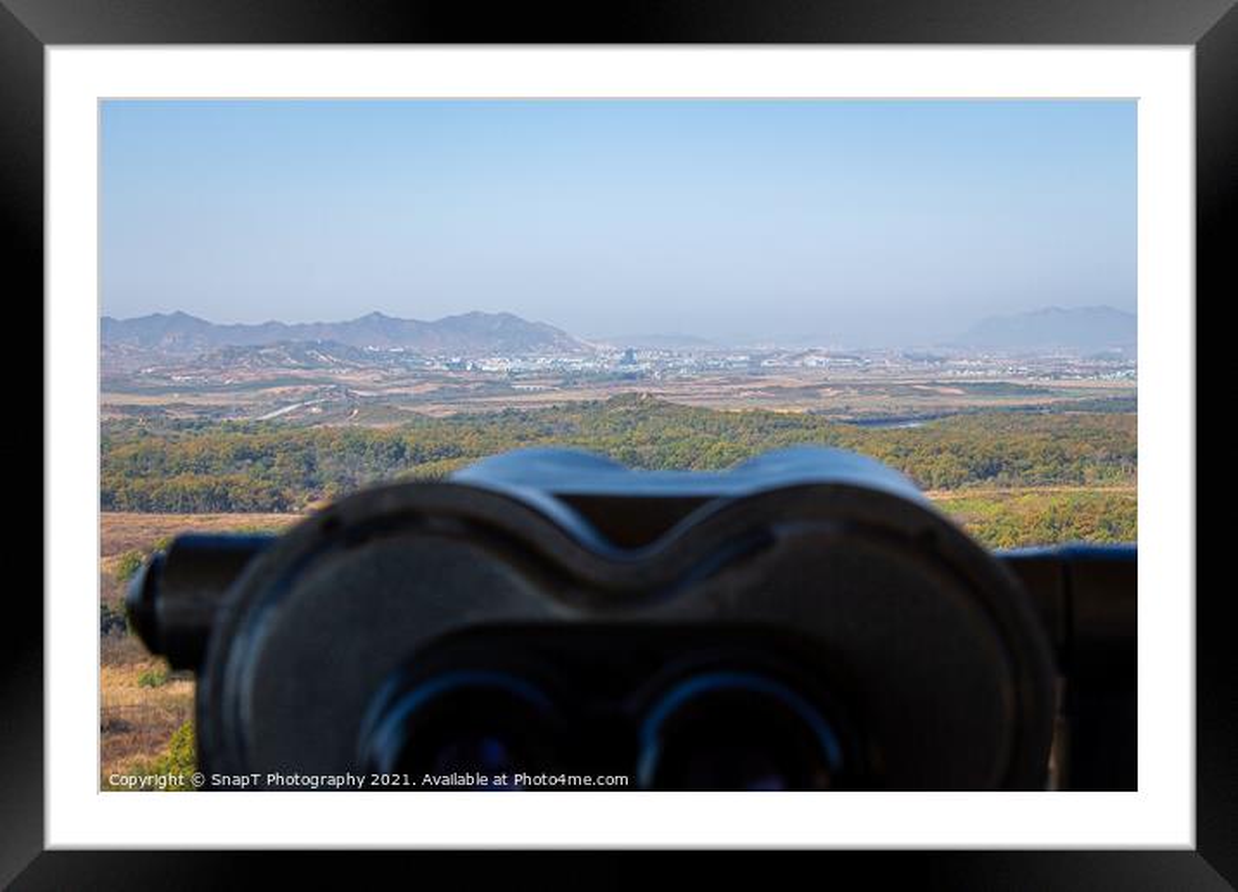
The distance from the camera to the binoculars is 47.3 centimetres.
